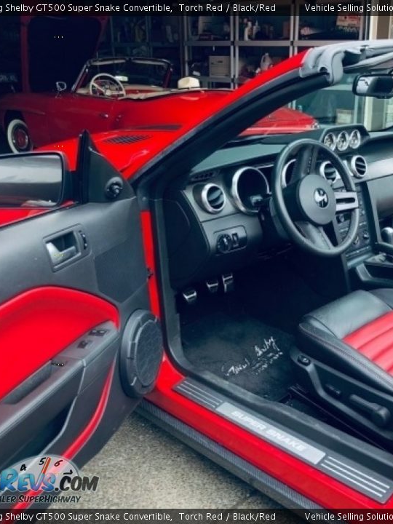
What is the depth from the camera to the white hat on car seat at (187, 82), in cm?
621.5
